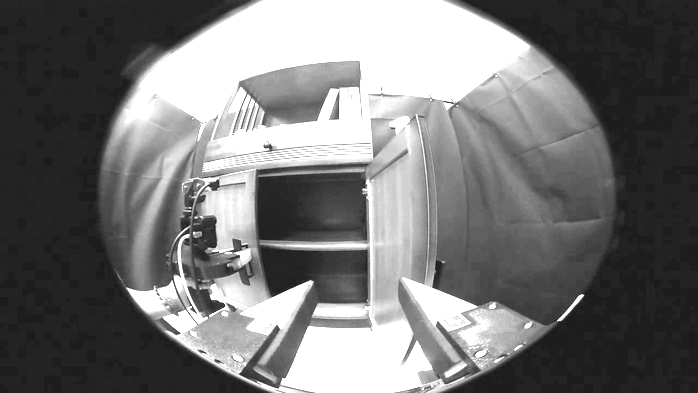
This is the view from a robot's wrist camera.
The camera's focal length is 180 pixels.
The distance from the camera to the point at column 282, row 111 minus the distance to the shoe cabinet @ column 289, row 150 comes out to 415 mm.
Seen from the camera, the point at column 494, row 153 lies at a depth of 731 mm.
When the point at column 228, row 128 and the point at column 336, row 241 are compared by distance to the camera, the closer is the point at column 336, row 241.
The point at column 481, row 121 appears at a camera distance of 772 mm.
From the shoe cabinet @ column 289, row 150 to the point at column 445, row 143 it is 957 mm.
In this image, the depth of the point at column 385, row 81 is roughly 1364 mm.
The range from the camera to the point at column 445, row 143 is 943 mm.
